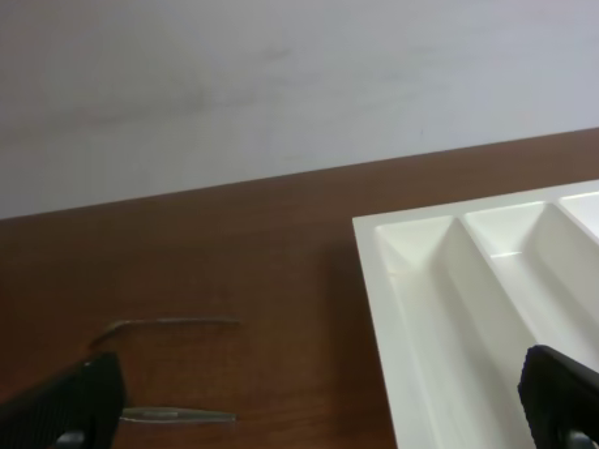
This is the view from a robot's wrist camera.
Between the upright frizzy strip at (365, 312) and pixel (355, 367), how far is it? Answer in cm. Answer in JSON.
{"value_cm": null}
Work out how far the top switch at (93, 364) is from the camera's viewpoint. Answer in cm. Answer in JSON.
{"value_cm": null}
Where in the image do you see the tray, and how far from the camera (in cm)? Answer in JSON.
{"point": [533, 286], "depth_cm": 35.4}
